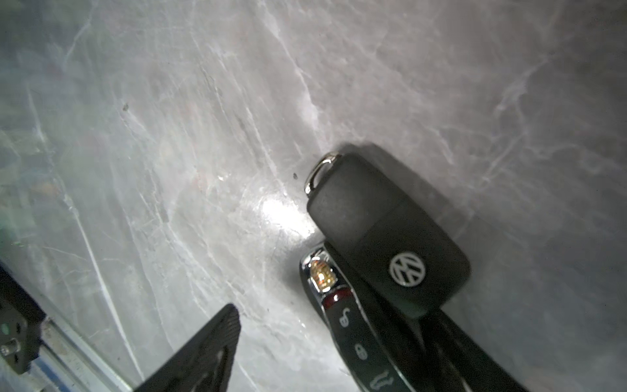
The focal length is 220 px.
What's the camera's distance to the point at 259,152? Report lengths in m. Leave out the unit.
0.110
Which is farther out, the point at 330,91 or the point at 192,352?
point at 330,91
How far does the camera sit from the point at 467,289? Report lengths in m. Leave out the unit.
0.089
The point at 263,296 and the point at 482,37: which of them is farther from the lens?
point at 263,296
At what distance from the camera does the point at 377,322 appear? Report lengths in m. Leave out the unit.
0.081
